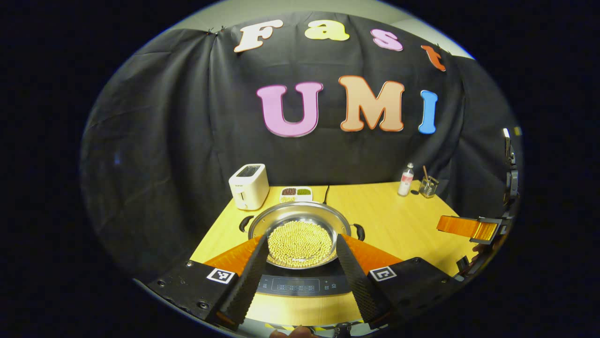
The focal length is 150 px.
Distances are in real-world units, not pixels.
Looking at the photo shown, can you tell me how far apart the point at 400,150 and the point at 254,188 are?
762 millimetres

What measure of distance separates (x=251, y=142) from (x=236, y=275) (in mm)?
719

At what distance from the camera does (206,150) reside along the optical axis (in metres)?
0.654

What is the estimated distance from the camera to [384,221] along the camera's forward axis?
0.497 m

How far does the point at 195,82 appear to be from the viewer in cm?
48.4

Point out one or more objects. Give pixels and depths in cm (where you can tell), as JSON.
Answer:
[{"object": "light wooden table", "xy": [393, 221], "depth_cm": 48.7}, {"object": "flat black induction cooktop", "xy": [300, 284]}, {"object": "small white divided tray", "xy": [296, 193], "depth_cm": 72.8}, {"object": "white toaster", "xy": [248, 186], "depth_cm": 56.4}, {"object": "pink label", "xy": [406, 180], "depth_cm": 59.1}, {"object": "stick", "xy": [425, 172], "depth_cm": 60.5}]

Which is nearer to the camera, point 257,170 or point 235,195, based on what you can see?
point 235,195

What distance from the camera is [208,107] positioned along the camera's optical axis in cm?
60.4

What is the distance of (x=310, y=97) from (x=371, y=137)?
0.363 meters

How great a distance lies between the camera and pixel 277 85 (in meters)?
0.574

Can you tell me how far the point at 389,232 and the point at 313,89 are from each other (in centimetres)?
72.5

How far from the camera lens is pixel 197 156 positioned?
61.0cm

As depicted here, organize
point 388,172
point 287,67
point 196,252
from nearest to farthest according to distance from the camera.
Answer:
point 196,252
point 287,67
point 388,172

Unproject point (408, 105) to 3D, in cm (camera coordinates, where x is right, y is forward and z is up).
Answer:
(55.6, 54.1, 38.2)

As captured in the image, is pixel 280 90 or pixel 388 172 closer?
pixel 280 90

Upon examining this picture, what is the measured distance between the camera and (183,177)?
1.817ft

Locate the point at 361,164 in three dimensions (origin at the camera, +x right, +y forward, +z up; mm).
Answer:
(318, 733, 44)

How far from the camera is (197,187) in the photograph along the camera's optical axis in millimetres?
633
